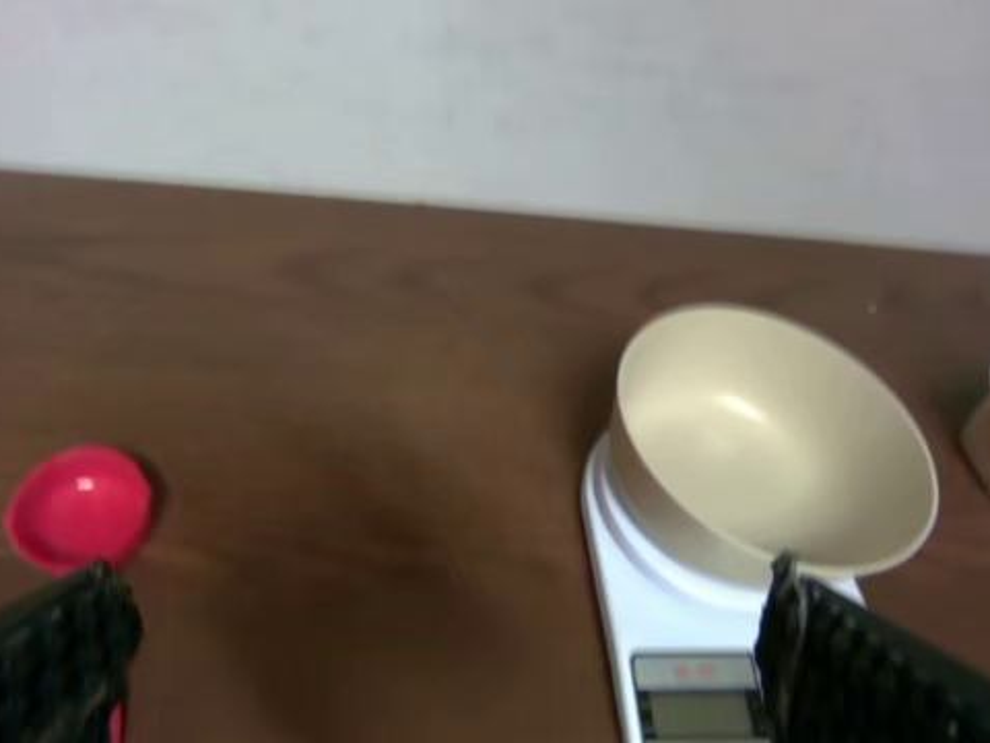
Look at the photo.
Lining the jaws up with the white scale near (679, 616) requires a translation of 12 centimeters right and 20 centimeters down.
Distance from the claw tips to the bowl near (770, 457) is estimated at 37 centimeters.
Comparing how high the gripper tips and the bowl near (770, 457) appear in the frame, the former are lower.
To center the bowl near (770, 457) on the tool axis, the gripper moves 19 centimeters right and 15 centimeters down.
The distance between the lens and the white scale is 35 centimeters.
